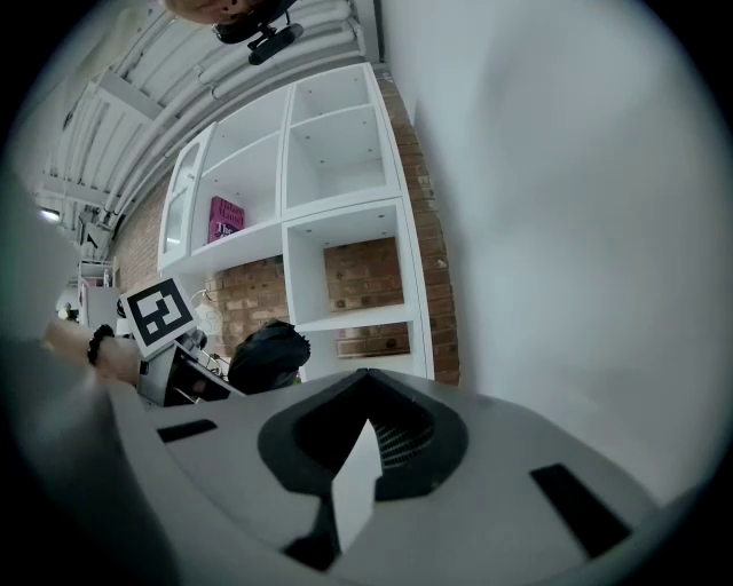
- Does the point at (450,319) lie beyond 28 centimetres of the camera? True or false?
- true
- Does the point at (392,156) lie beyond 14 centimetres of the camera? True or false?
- true
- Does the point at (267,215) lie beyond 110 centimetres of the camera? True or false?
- false
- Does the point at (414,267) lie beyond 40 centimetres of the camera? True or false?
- false
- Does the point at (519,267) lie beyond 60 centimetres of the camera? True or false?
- false
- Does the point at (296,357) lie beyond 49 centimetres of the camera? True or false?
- false
